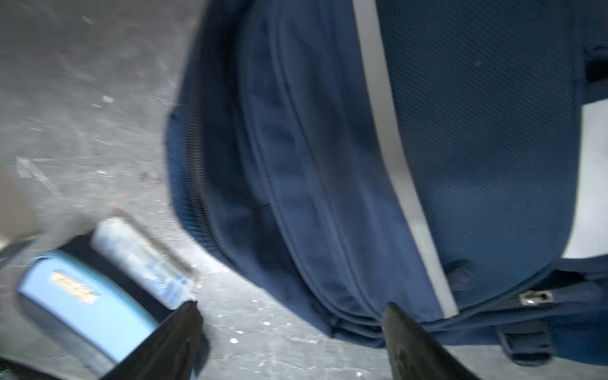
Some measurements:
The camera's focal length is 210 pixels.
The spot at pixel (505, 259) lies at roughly 14.1 cm from the camera.
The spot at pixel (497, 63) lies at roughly 10.8 cm from the camera.
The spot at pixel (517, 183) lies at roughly 12.4 cm from the camera.
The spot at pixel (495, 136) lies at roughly 11.8 cm from the camera.
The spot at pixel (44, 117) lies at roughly 24.1 cm from the camera.
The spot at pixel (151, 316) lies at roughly 25.8 cm from the camera.
